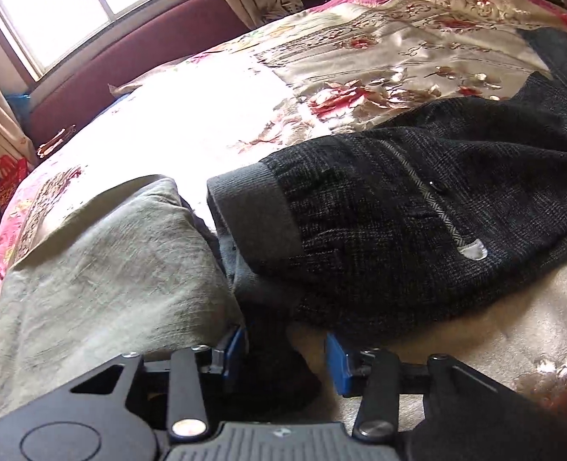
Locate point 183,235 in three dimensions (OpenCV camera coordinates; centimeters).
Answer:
(-6.2, 0.2, 19.2)

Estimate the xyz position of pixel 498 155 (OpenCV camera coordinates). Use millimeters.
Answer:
(163, -61, 198)

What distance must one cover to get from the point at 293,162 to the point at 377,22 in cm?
71.9

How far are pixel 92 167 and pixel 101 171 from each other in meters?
0.075

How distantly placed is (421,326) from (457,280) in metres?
0.034

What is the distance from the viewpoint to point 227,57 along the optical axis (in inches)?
33.80

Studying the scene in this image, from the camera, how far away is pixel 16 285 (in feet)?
0.673

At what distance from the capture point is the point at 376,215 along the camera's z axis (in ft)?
0.589

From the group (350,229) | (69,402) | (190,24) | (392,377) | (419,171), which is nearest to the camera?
(69,402)

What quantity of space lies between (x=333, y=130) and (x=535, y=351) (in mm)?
315

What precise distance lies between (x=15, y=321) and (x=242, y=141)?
13.61 inches

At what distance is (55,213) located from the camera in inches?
19.26

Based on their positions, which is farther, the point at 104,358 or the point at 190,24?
the point at 190,24

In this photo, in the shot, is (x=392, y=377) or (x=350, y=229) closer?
(x=392, y=377)

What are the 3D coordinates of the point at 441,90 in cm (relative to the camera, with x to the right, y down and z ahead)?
(21.4, -19.6, 36.7)

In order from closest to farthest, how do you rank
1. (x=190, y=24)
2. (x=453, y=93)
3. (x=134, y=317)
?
(x=134, y=317)
(x=453, y=93)
(x=190, y=24)

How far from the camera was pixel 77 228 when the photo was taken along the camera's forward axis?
245 millimetres

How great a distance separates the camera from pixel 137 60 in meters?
1.750

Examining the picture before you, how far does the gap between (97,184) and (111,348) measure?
465 mm

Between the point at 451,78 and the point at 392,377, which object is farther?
the point at 451,78

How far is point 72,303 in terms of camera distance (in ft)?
0.596

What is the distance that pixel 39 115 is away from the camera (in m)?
1.642

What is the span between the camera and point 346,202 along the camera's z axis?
181 mm
